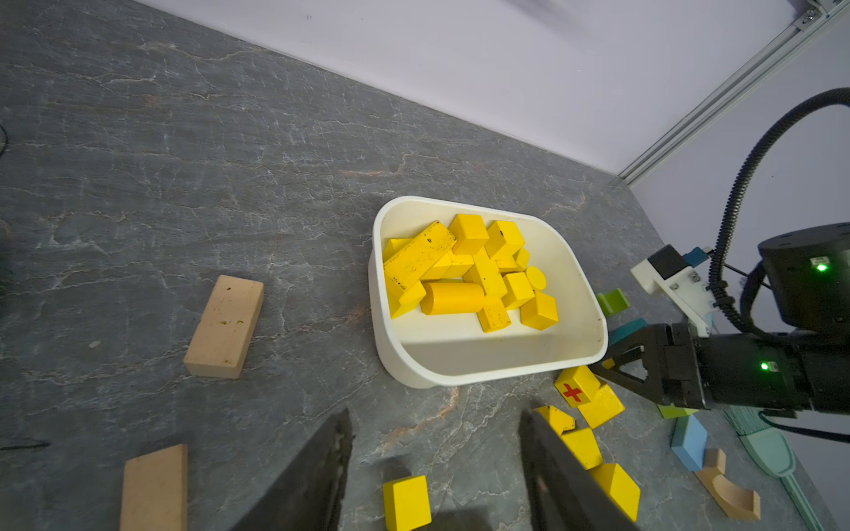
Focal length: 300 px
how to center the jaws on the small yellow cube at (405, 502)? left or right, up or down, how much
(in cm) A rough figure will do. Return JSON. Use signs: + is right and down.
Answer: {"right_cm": -2, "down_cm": 13}
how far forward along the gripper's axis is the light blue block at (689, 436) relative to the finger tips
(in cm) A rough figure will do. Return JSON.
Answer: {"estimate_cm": 17}
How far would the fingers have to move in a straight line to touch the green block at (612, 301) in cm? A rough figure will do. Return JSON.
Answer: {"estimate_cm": 41}
